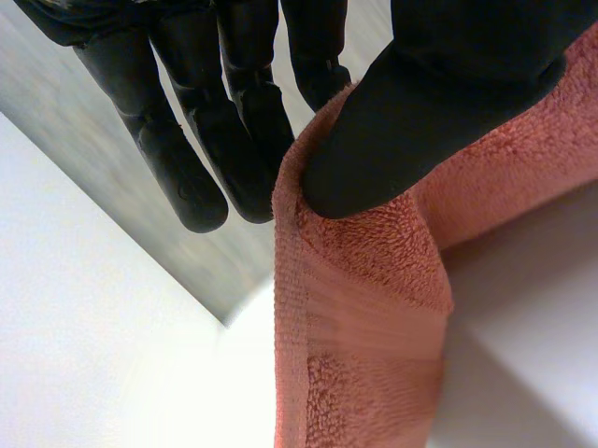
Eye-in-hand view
Which is at less depth: the spot at [39, 186] or the spot at [75, 414]?
A: the spot at [39, 186] B: the spot at [75, 414]
-> B
Which one is more distant from the lens: the spot at [52, 427] or the spot at [90, 246]?
A: the spot at [90, 246] B: the spot at [52, 427]
-> A
From this vantage point, how far off is the spot at [19, 282]?
A: 169.4 cm B: 78.5 cm C: 365.7 cm D: 36.4 cm
-> D
Which sits further from the lens, the spot at [17, 353] or the spot at [233, 293]?
A: the spot at [233, 293] B: the spot at [17, 353]
-> A
